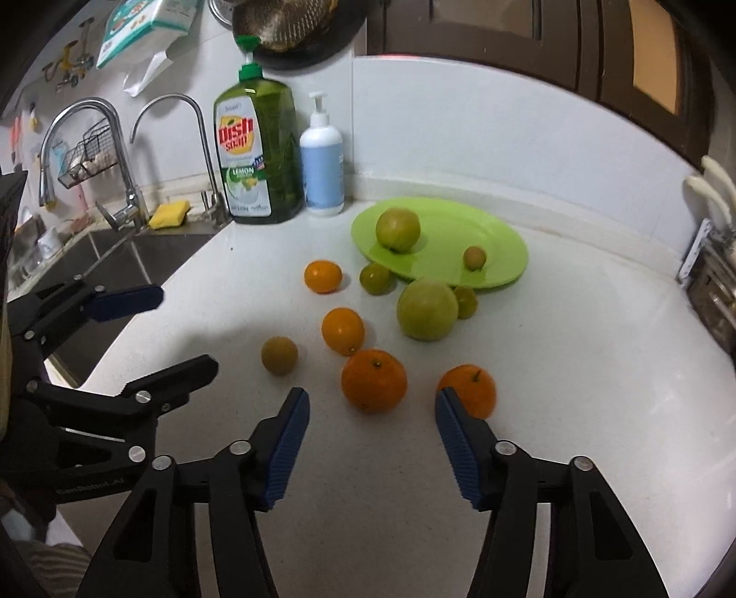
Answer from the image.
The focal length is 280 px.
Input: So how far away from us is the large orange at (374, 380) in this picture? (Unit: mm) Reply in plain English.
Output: Measured from the camera, the large orange at (374, 380) is 166 millimetres away.
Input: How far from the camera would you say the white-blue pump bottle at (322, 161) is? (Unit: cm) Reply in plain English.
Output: Measured from the camera, the white-blue pump bottle at (322, 161) is 33.5 centimetres away.
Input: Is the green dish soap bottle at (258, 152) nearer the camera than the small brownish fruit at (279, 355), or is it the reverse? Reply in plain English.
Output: Between the small brownish fruit at (279, 355) and the green dish soap bottle at (258, 152), the nearer to the camera turns out to be the small brownish fruit.
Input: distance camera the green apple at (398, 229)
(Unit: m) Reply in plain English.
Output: From where the picture was taken, the green apple at (398, 229) is about 0.289 metres away.
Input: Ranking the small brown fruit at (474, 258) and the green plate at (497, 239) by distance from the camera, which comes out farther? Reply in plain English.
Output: In this photo, of the small brown fruit at (474, 258) and the green plate at (497, 239), the more distant one is the green plate.
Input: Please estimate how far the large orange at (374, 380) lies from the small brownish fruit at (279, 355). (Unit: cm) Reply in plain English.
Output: The real-world distance between the large orange at (374, 380) and the small brownish fruit at (279, 355) is approximately 7.2 centimetres.
